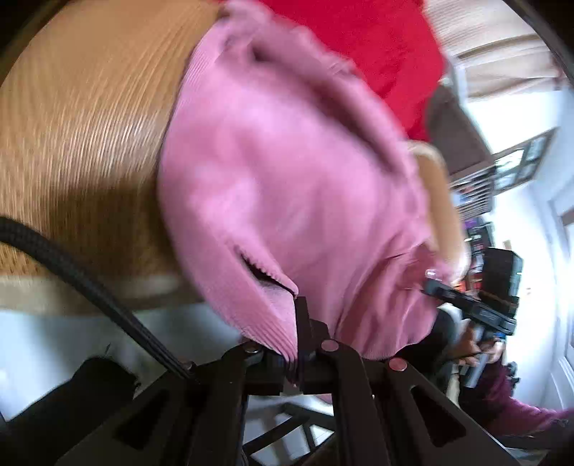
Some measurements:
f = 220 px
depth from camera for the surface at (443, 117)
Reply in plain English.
Looking through the camera, the surface at (443, 117) is about 0.839 metres away.
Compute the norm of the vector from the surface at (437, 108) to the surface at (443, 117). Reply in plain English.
The Euclidean distance from the surface at (437, 108) to the surface at (443, 117) measures 0.071 metres.
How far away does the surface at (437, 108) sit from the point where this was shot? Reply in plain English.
From the look of it, the surface at (437, 108) is 0.847 metres from the camera.
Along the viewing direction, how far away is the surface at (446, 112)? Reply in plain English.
Looking through the camera, the surface at (446, 112) is about 0.817 metres away.
